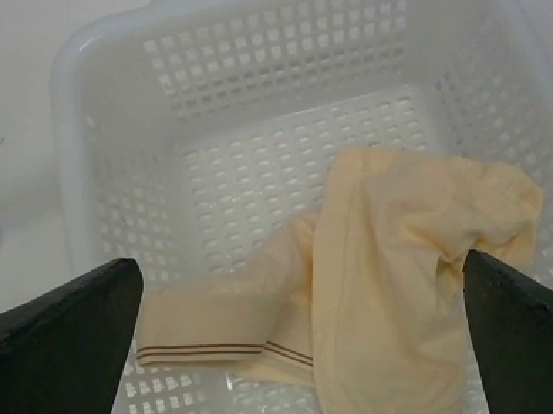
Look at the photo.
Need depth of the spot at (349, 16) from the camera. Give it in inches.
13.4 in

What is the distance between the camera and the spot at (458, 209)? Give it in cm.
30.8 cm

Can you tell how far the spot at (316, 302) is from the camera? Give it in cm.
33.5 cm

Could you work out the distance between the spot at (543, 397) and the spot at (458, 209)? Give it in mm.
224 mm

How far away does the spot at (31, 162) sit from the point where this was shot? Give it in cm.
41.1 cm

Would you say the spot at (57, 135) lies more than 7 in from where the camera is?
yes

